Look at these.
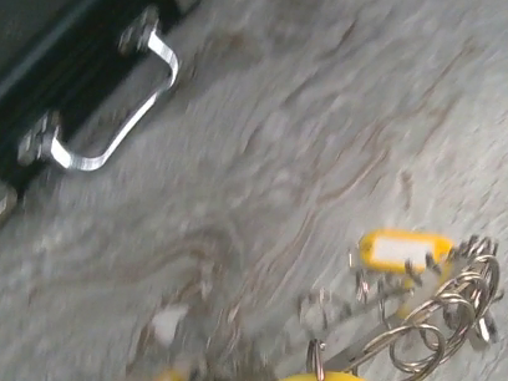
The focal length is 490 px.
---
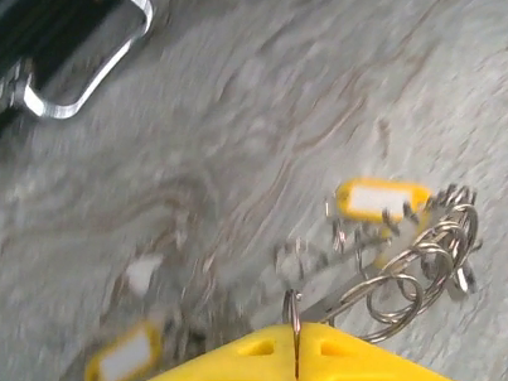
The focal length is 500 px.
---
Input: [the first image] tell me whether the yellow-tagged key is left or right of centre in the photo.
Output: right
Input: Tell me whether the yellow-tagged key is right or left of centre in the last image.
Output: right
